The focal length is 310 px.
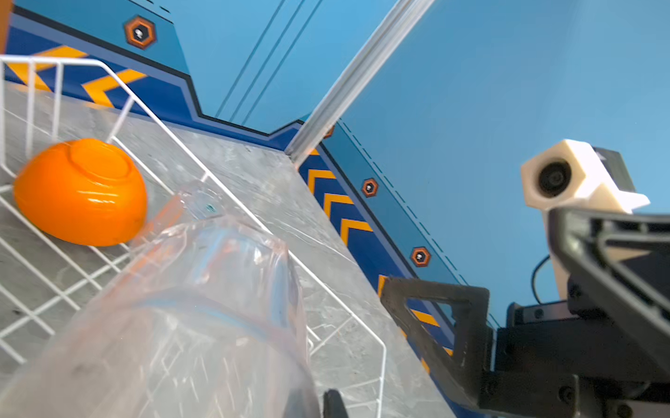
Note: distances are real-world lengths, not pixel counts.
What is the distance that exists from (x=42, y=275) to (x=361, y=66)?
27.76 inches

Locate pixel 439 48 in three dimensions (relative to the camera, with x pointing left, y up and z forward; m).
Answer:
(-0.221, 0.319, 0.710)

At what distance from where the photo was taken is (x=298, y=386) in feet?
0.212

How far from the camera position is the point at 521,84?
63.0cm

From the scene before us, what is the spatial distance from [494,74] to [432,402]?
23.69 inches

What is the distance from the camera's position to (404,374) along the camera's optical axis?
0.572 meters

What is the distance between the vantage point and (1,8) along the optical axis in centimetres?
35.3

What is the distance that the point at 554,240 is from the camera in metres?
0.099

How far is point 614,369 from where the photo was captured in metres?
0.141

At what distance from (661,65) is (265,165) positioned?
69.4cm

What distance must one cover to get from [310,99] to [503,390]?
725 mm

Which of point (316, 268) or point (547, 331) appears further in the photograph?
point (316, 268)

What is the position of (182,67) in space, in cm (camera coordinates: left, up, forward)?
(26.3, 22.5, 53.6)

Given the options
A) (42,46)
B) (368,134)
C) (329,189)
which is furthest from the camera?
(329,189)

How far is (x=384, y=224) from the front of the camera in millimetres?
766

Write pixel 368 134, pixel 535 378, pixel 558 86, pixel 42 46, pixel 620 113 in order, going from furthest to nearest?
pixel 368 134
pixel 558 86
pixel 620 113
pixel 42 46
pixel 535 378

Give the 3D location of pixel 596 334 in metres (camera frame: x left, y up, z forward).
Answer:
(-0.122, -0.056, 0.153)

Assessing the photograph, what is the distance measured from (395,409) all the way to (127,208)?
18.48 inches

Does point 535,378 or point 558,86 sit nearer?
point 535,378

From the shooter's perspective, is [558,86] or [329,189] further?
[329,189]

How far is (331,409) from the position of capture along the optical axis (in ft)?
0.262

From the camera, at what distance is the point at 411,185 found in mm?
735

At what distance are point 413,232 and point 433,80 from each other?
0.314m
